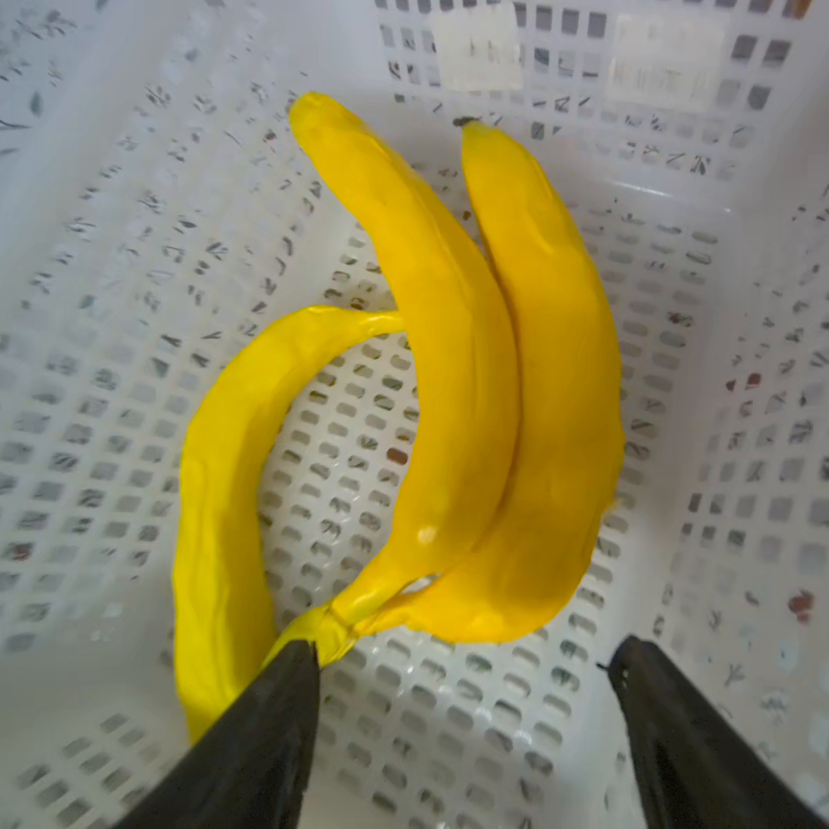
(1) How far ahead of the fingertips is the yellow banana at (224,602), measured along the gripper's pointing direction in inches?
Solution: approx. 2.5 inches
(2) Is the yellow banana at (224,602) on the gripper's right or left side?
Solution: left
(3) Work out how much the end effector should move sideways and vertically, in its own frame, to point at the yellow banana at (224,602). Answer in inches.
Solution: 3.7 inches left, then 2.1 inches down
